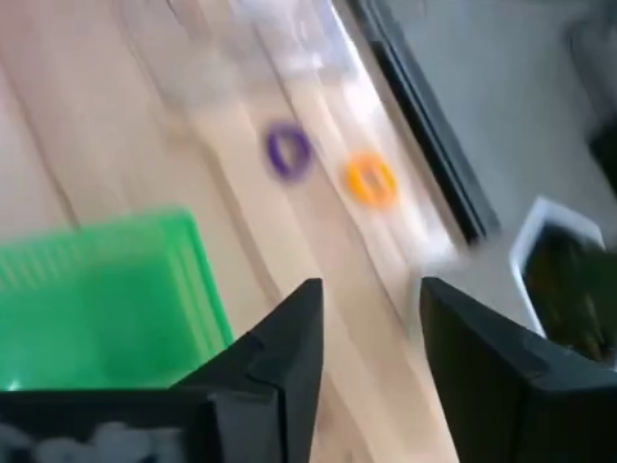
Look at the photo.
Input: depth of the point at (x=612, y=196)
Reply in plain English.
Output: Close to 2304 millimeters.
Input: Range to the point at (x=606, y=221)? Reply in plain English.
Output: The camera is 2195 millimeters from the point at (x=606, y=221).
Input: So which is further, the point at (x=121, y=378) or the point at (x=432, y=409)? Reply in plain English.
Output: The point at (x=432, y=409) is deeper.
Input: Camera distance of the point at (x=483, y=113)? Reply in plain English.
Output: Roughly 2013 millimeters from the viewpoint.
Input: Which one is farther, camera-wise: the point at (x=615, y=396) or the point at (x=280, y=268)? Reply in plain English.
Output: That would be the point at (x=280, y=268).
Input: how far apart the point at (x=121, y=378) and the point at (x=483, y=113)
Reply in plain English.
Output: About 2109 millimeters apart.
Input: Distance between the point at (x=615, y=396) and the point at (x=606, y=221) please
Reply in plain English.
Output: They're about 2700 millimeters apart.
